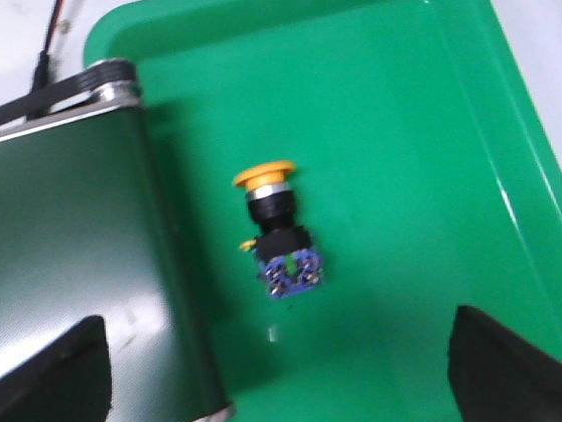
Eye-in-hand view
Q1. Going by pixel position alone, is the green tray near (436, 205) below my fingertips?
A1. no

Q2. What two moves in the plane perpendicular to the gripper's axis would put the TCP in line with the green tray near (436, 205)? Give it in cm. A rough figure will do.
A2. right: 10 cm and down: 4 cm

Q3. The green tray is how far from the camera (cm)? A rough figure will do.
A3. 33 cm

